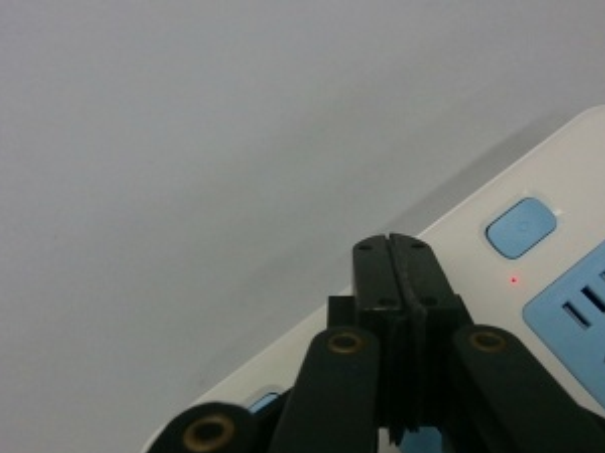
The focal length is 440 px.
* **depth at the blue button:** 12 cm
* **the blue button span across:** 1 cm
